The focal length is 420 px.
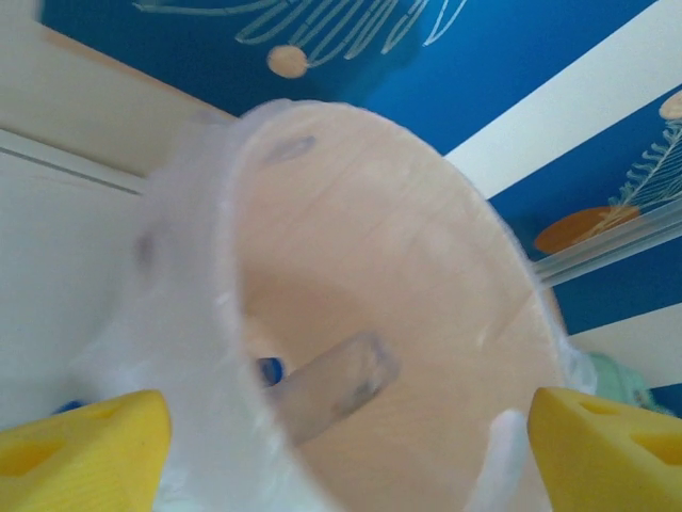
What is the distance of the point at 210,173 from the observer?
0.573ft

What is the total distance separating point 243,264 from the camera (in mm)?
378

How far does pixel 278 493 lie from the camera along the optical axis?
0.427ft

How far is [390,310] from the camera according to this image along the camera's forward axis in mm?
396

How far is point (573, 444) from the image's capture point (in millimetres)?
77

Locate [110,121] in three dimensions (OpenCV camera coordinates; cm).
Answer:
(-24.1, -14.0, 43.3)

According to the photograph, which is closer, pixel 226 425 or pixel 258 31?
pixel 226 425

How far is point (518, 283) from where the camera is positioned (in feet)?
1.06

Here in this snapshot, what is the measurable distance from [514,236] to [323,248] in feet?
1.49

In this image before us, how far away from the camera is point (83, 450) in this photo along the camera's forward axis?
66mm

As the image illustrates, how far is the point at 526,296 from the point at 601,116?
0.29 meters

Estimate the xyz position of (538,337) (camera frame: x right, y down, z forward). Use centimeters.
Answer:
(14.8, 6.2, 31.3)

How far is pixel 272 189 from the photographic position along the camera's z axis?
313 mm

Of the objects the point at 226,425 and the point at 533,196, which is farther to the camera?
the point at 533,196

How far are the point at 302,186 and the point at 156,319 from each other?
7.02 inches

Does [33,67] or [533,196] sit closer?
[33,67]

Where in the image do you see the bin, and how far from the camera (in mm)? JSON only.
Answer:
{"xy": [417, 246], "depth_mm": 351}

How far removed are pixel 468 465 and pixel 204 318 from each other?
259 millimetres

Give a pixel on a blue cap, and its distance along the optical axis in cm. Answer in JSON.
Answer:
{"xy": [272, 371], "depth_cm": 45.6}
